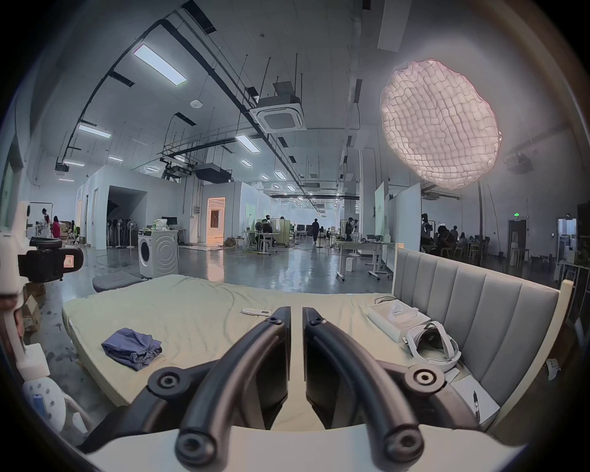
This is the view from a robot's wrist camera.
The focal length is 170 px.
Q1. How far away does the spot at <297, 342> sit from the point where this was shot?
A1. 24.7 in.

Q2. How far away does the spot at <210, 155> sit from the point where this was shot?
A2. 269.1 in.

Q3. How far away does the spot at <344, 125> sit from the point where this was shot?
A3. 222.5 in.

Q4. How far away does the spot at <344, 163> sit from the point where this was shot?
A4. 277.1 in.

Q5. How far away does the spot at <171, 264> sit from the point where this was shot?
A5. 100.7 in.

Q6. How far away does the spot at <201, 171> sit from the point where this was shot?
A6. 246.9 in.

